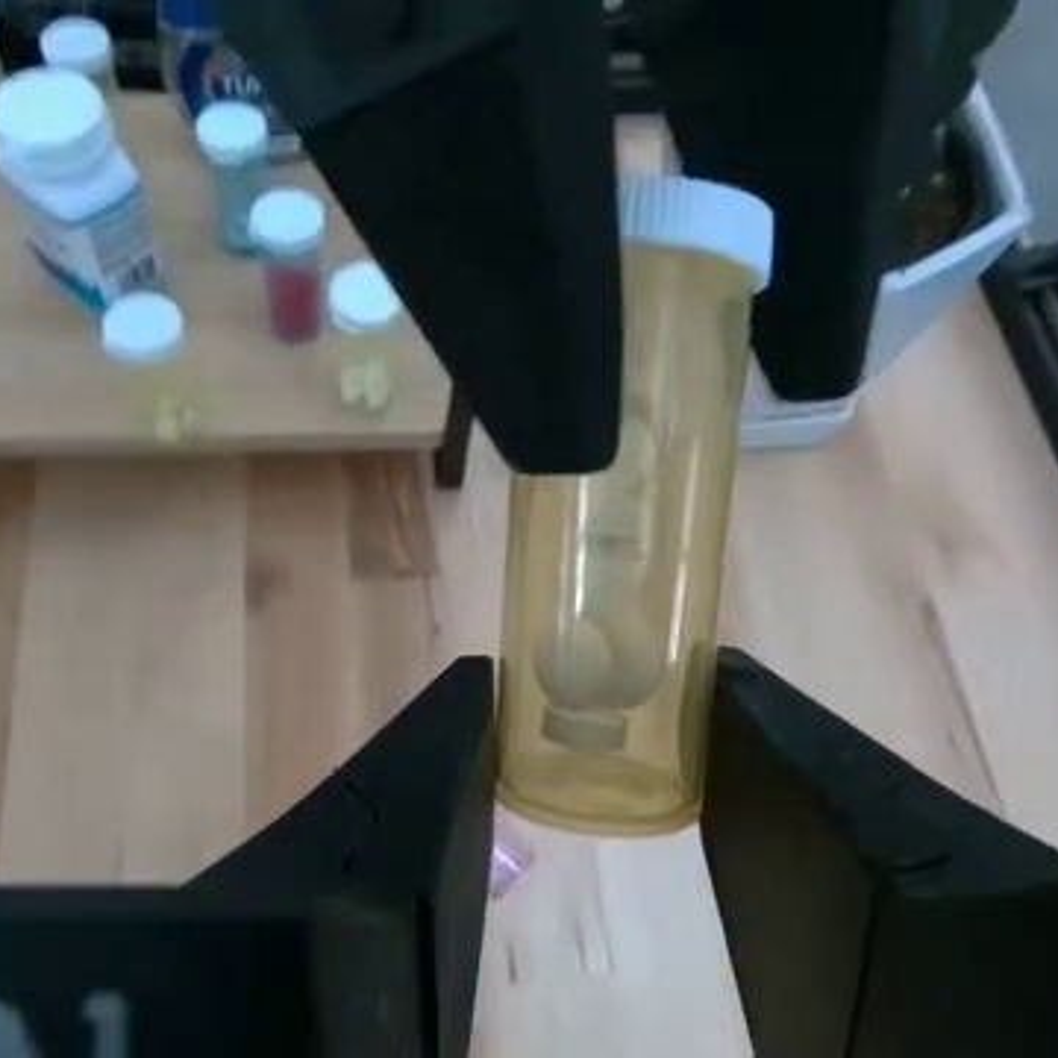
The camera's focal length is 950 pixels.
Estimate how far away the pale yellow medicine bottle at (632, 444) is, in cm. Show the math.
Real span ≈ 6.4 cm
Edge pixels: (582, 831), (667, 178)
Span in pixels = √((667 - 582)² + (831 - 178)²) = 659 px
Distance = focal length × real span / span in pixels = 950 × 6.4 / 659 = 9.2 cm
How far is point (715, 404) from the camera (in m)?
0.094
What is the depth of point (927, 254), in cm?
36.5
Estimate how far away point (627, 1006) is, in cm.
34.2
